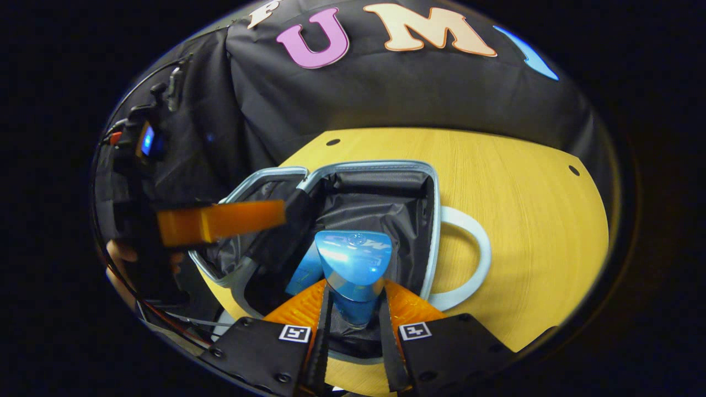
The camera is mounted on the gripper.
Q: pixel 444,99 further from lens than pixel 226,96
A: no
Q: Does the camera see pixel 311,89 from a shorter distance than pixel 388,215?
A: no
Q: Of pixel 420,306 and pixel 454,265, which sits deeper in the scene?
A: pixel 454,265
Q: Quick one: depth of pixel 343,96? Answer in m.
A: 0.529 m
